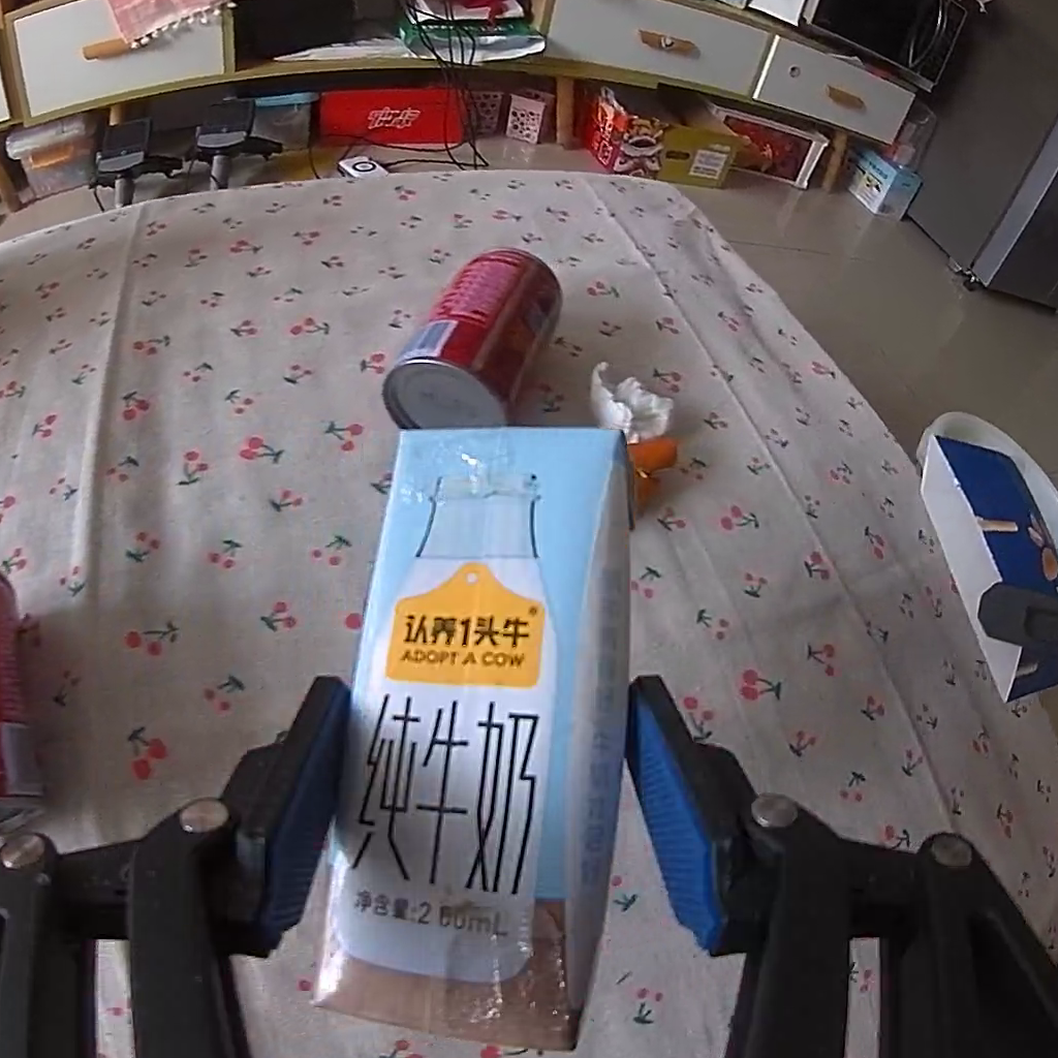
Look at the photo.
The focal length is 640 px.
**Set the gripper width for the light-blue milk carton: how wide is it? Use inches.**
About 1.9 inches.

**Find the depth of the cherry-print cloth. Use inches.**
About 9.9 inches.

**How far is it from the tipped red can at pixel [481, 339] over to the light-blue milk carton at pixel [481, 690]? Use inches.**
About 6.1 inches.

